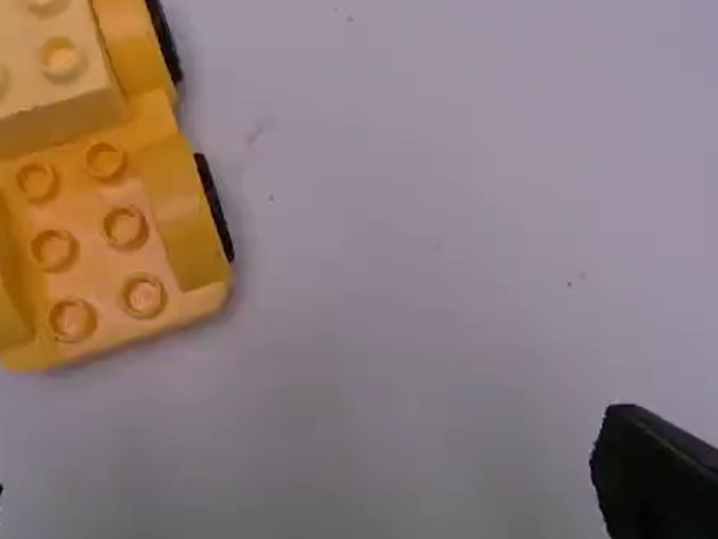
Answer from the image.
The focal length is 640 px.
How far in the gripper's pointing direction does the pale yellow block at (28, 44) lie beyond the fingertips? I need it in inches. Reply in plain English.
In the pointing direction, the distance still to close between the jaws and the pale yellow block at (28, 44) is 2.5 in.
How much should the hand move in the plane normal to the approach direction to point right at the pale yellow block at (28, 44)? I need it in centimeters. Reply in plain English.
The in-plane displacement from the gripper axis to the pale yellow block at (28, 44) amounts to 5.5 cm to the left and 4.6 cm up.
